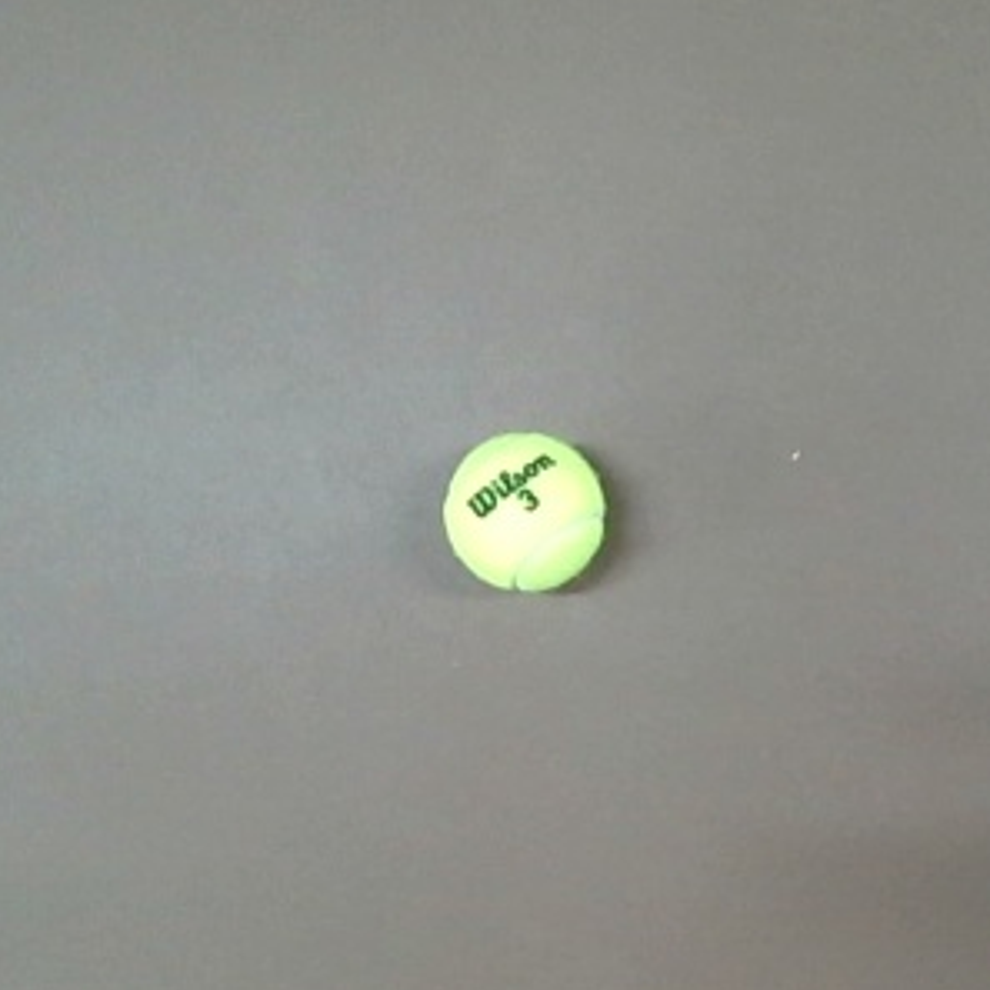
I'm curious how wide the yellow-green tennis ball seen at x=521, y=505 is. Report lengths in mm. Tell me briefly.
Around 67 mm, I'd say.

From where this photo was taken, how far away is the yellow-green tennis ball seen at x=521, y=505? Report lengths in mm. Tell me briefly.
It's roughly 532 mm from the lens.

